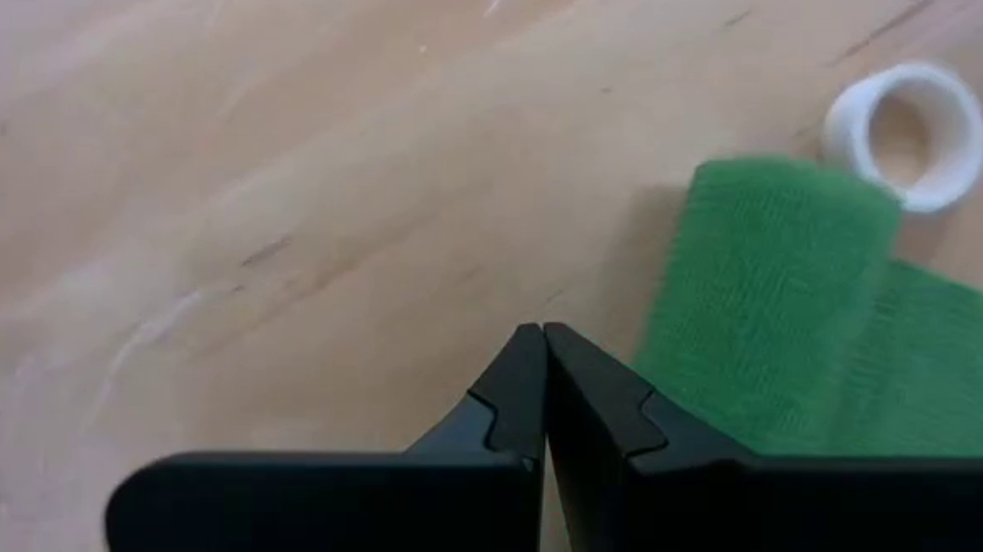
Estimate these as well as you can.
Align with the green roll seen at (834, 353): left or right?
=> right
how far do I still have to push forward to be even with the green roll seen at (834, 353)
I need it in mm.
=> 9 mm
